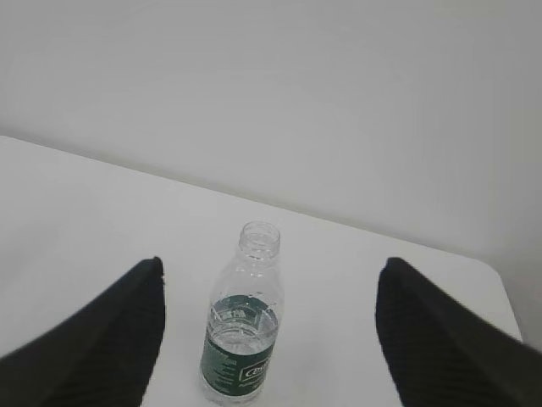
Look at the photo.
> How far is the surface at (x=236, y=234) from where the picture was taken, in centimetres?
It's 55.9 centimetres away.
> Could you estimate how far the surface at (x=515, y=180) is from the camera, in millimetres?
The surface at (x=515, y=180) sits about 539 millimetres away.
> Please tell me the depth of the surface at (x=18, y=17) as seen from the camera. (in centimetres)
Roughly 55.2 centimetres from the viewpoint.
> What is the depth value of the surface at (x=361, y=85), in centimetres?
It's about 50.9 centimetres away.
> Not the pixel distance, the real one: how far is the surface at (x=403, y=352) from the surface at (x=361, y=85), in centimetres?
~44.7 centimetres
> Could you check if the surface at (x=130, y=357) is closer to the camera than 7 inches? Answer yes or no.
Yes.
